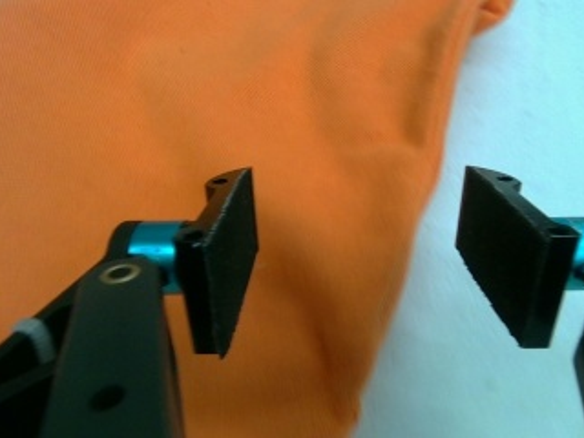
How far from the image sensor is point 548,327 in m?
0.076

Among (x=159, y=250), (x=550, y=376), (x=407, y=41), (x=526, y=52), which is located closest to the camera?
(x=159, y=250)

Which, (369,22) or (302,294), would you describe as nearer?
(302,294)

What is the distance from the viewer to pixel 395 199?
0.116 meters

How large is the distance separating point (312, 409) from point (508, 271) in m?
0.063

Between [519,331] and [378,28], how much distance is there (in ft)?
0.457

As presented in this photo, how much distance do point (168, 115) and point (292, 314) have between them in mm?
99

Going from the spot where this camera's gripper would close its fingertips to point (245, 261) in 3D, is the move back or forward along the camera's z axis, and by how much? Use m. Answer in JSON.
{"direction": "back", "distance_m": 0.020}

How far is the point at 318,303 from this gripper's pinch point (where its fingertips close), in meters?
0.021

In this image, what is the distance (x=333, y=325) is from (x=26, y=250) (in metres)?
0.094

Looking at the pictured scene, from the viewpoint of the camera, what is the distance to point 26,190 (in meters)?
0.138

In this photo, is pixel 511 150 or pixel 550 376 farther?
pixel 511 150

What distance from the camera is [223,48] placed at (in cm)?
18.4

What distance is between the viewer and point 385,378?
0.415 ft

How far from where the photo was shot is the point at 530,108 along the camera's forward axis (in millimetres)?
182

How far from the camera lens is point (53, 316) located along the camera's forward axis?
0.066 metres

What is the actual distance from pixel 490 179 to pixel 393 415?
3.08 inches

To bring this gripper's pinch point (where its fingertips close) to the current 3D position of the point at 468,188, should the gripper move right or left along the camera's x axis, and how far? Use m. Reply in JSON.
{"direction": "right", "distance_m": 0.029}

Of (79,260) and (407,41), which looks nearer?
(79,260)

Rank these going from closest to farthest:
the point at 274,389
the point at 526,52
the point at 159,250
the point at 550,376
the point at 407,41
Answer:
the point at 159,250
the point at 274,389
the point at 550,376
the point at 407,41
the point at 526,52

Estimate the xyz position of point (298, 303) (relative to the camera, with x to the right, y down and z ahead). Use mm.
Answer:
(2, 24, 115)

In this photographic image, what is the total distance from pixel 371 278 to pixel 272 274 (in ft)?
0.095

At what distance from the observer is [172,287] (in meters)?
0.076

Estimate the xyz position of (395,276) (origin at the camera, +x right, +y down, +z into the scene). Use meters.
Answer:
(0.029, 0.016, 0.109)

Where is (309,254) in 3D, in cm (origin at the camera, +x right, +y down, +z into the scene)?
(0.5, 1.1, 11.8)

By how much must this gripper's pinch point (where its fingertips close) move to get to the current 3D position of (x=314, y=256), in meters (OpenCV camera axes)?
(-0.012, 0.005, 0.007)

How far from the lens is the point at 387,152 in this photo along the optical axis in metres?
0.127
